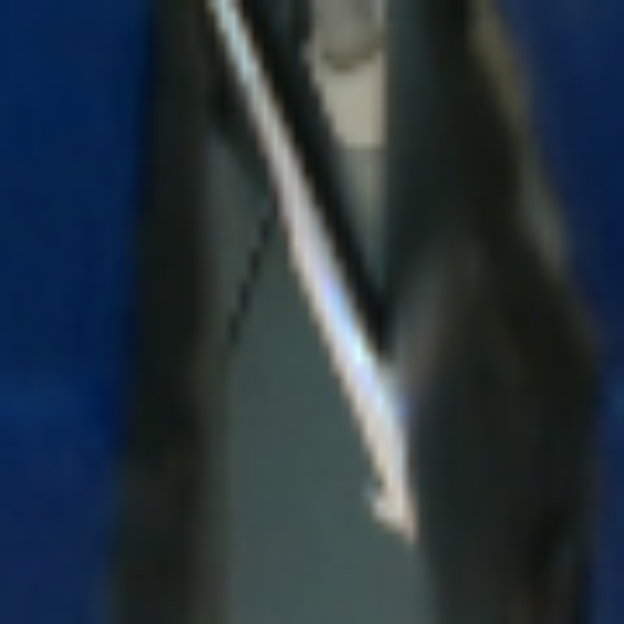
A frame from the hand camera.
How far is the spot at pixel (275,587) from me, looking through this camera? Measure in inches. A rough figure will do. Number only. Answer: 7
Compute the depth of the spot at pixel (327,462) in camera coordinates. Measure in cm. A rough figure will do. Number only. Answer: 18
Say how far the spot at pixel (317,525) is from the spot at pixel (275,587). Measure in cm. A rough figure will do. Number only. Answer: 1
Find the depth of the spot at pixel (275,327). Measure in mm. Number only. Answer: 197
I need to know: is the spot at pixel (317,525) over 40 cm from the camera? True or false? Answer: False.
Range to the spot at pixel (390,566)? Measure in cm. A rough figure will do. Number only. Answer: 17
